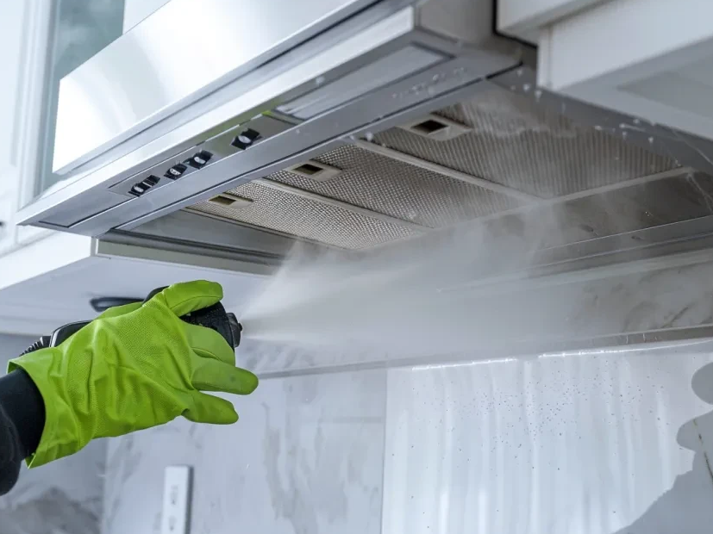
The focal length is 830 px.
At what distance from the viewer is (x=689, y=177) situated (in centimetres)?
62

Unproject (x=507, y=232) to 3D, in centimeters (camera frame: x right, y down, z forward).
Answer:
(16, -4, 87)

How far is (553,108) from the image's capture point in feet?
1.62

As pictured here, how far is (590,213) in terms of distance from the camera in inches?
29.6

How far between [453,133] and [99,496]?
4.43 ft

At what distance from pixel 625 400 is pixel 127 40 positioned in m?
0.54

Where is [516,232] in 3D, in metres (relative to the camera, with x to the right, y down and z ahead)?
(0.17, -0.04, 0.85)

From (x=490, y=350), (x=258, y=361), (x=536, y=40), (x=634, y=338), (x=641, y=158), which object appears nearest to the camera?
(x=536, y=40)

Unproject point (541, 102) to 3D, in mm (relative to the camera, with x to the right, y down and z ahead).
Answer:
(111, -98, 491)

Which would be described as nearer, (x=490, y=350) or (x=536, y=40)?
(x=536, y=40)

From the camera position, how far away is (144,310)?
881mm

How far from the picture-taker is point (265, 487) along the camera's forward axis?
1.23 m

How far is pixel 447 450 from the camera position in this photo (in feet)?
2.93

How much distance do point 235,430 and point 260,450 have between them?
0.28 ft

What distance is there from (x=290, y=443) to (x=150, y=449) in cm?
46

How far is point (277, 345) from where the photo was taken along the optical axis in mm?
1253

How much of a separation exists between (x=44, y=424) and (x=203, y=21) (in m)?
0.44

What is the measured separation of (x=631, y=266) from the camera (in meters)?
0.78

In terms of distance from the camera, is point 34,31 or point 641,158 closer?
point 641,158

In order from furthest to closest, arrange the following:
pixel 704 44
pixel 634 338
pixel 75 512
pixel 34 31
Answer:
pixel 75 512 → pixel 34 31 → pixel 634 338 → pixel 704 44

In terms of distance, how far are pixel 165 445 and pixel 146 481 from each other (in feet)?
0.34

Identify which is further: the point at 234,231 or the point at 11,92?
the point at 11,92

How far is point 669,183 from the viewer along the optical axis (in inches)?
25.2
